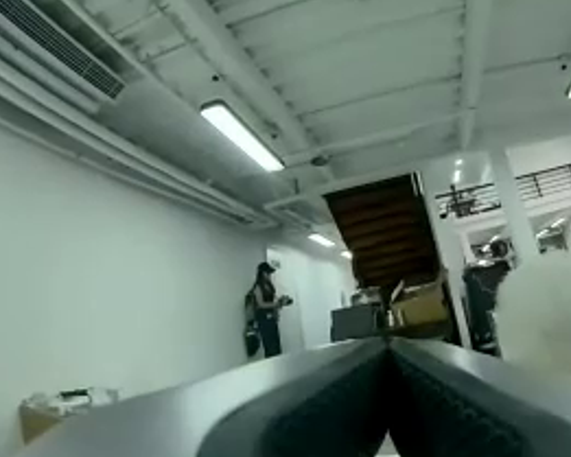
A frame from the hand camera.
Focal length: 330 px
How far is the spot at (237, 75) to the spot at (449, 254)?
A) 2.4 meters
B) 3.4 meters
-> B) 3.4 meters
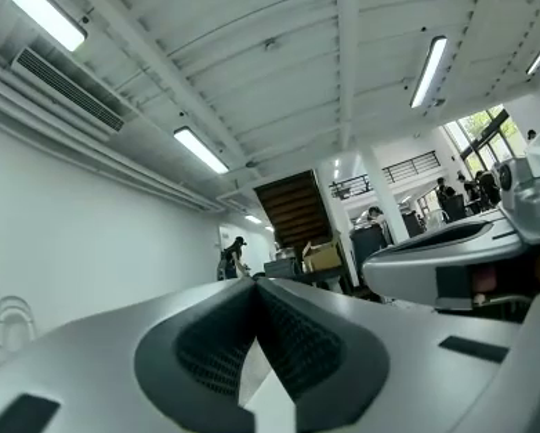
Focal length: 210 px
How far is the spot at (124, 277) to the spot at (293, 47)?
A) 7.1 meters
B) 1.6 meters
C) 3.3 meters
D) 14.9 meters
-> C) 3.3 meters
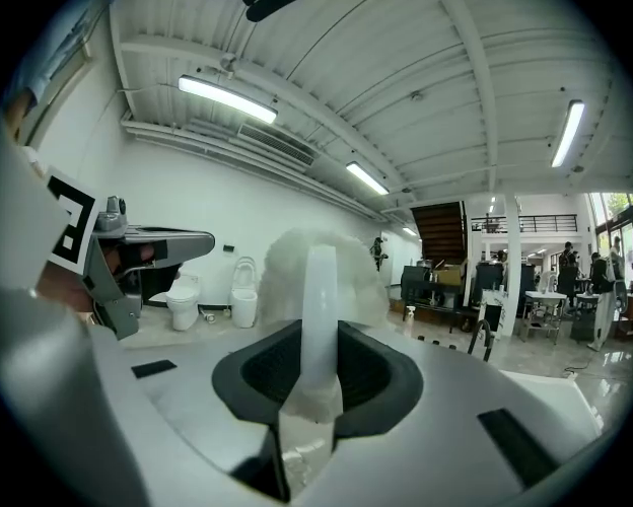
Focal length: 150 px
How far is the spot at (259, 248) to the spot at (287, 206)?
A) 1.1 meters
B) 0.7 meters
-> A) 1.1 meters
